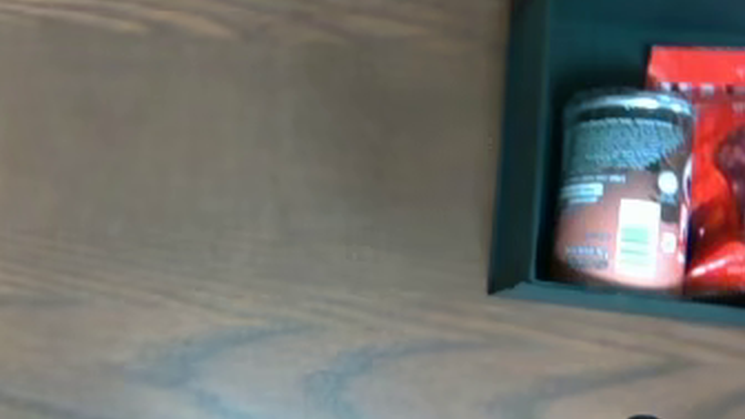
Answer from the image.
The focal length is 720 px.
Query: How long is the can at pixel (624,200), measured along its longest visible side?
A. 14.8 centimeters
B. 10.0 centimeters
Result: B
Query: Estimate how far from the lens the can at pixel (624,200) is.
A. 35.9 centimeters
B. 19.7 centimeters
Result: A
